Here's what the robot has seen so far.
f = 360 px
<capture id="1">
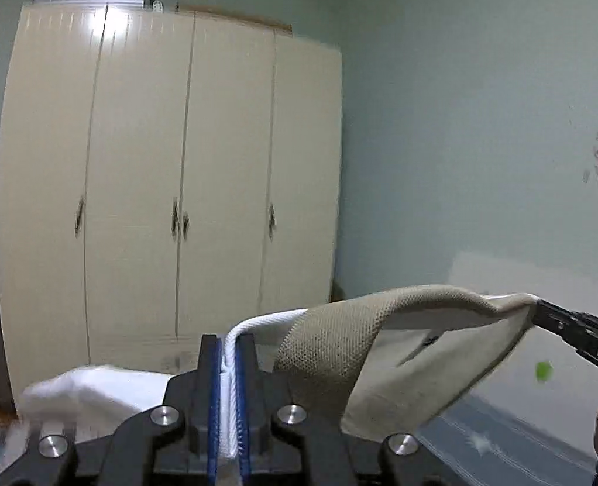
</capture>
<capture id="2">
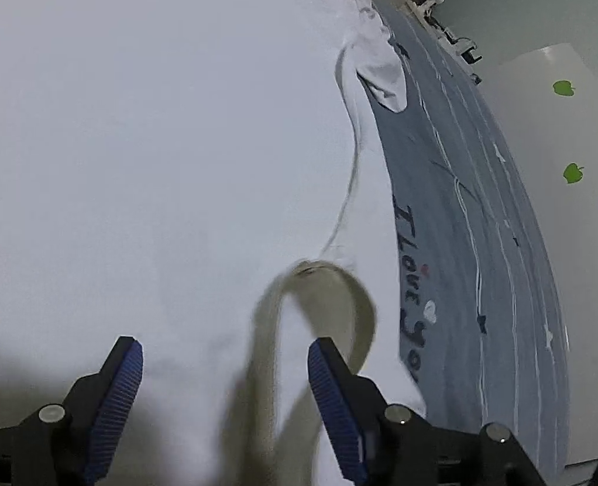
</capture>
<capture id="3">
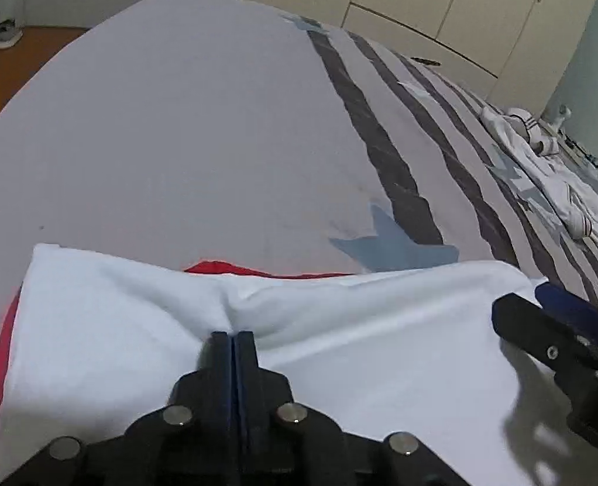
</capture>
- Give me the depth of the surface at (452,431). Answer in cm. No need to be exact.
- 14 centimetres.
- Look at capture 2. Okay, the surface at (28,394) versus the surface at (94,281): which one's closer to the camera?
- The surface at (28,394).
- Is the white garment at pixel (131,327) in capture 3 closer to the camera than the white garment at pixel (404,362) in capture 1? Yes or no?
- Yes.
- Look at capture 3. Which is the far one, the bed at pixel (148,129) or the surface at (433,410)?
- The bed at pixel (148,129).
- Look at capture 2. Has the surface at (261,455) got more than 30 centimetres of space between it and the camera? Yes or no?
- No.
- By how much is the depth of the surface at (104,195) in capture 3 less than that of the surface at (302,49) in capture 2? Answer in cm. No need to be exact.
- 18 centimetres.
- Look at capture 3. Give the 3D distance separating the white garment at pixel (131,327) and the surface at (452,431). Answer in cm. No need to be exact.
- 15 centimetres.
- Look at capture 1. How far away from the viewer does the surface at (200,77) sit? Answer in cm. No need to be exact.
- 134 centimetres.
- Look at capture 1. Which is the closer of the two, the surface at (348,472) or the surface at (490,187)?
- The surface at (348,472).
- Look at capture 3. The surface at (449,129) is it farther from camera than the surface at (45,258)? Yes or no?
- Yes.
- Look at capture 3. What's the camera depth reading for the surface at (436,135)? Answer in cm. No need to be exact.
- 41 centimetres.
